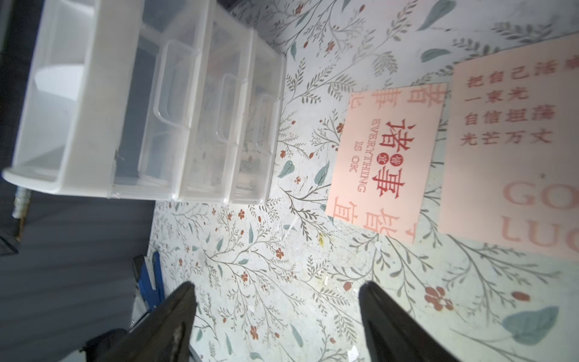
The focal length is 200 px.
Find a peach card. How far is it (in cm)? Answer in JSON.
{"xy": [389, 136], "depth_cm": 21.3}
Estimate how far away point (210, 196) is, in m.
0.255
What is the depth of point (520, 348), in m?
0.140
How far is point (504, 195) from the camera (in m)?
0.153
